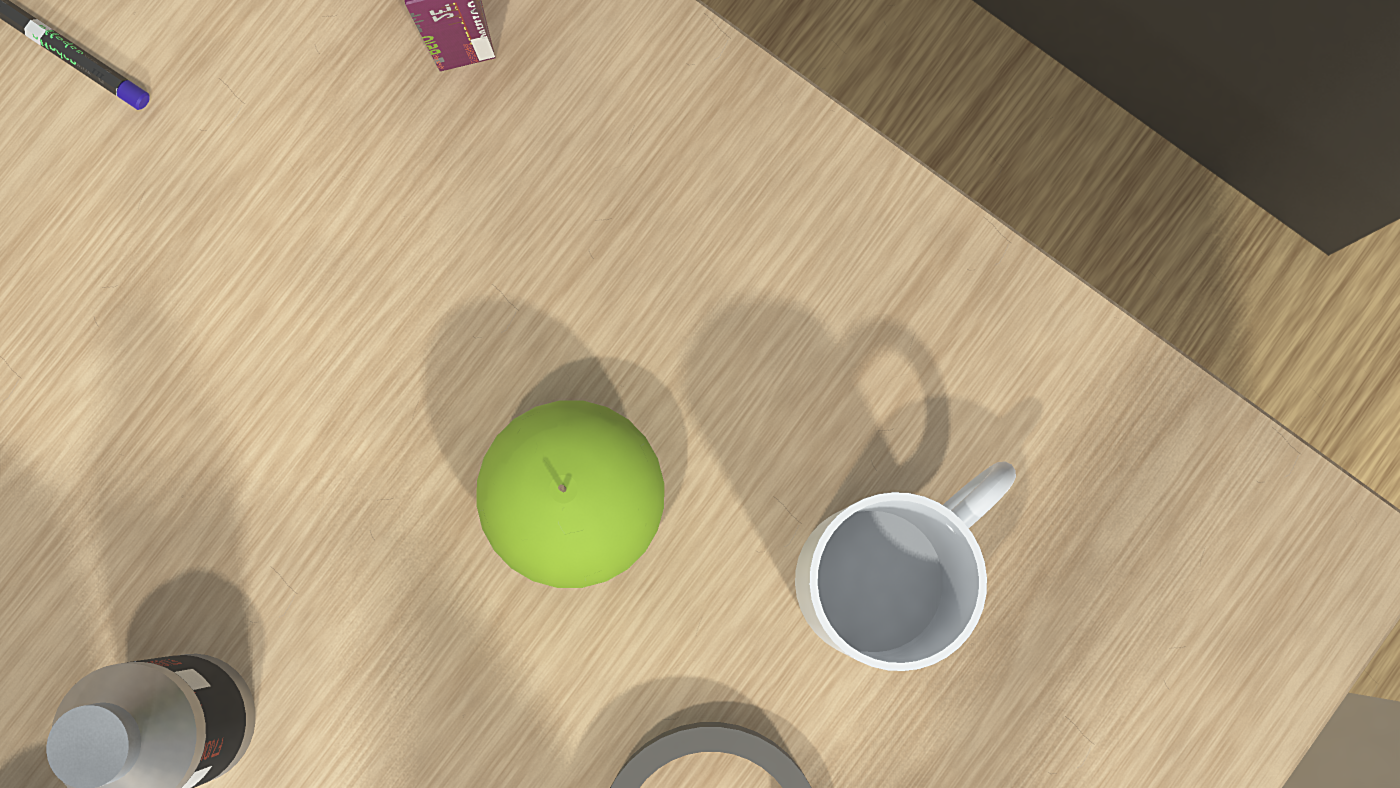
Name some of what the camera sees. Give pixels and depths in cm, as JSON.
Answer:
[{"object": "bottle", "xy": [152, 724], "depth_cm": 59.3}]

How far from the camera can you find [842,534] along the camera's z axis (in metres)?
0.694

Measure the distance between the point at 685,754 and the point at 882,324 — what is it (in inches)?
8.24

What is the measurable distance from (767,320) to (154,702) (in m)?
0.304

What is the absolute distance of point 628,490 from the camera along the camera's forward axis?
634 mm

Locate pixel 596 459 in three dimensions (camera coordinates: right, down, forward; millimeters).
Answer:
(-42, 26, 631)

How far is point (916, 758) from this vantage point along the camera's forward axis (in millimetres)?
686

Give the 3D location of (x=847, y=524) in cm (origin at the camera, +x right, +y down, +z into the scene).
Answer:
(6.5, 5.8, 69.4)

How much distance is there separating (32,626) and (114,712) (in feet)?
0.470

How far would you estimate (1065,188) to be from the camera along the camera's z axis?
4.522 feet

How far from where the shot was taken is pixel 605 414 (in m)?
0.650

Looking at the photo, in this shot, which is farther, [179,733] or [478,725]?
[478,725]

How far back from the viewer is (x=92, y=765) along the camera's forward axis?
57.1cm

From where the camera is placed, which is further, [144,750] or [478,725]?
[478,725]

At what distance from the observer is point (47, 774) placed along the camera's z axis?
686mm

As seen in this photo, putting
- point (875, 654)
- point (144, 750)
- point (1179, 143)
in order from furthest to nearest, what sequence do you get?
point (1179, 143) > point (875, 654) > point (144, 750)

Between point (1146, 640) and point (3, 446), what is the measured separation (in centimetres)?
51.7

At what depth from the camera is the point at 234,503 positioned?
70.0 centimetres
